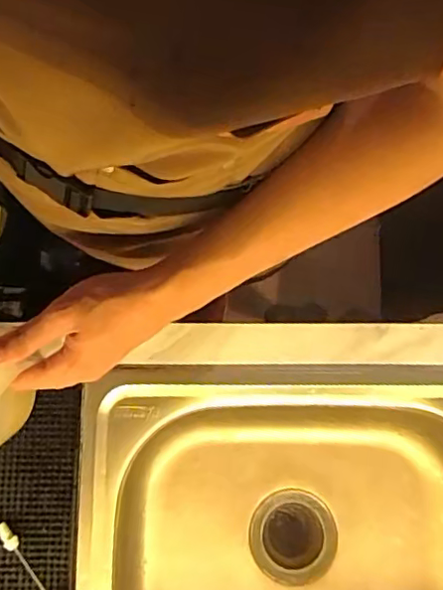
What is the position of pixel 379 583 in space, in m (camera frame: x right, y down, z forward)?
(0.189, 0.344, 0.728)

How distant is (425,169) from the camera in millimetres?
345

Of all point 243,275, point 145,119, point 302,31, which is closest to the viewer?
point 302,31

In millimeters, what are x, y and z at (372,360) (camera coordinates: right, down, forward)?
(168, 70, 654)

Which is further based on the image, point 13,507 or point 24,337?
point 13,507

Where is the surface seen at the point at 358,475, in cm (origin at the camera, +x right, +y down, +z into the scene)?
(17.4, 22.9, 76.7)

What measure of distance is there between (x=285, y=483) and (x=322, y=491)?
0.151ft

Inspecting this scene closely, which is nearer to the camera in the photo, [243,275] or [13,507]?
[243,275]

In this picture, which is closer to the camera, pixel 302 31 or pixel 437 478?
pixel 302 31

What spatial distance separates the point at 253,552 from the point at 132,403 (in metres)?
0.26

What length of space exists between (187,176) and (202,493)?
1.636 ft

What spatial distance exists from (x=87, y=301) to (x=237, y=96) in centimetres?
21.3

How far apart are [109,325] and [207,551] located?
1.389 ft

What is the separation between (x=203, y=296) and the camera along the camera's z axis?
1.345 ft

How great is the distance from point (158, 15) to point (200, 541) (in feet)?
2.08

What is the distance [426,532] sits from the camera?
0.73 meters

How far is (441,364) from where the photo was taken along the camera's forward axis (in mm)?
653

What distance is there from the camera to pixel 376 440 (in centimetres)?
76.8

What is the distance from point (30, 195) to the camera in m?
0.40

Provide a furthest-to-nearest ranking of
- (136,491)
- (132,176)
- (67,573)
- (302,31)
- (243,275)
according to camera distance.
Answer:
(136,491)
(67,573)
(243,275)
(132,176)
(302,31)

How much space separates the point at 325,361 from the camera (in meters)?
0.65

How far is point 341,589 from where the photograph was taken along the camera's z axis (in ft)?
2.41

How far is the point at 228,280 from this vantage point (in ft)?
1.32
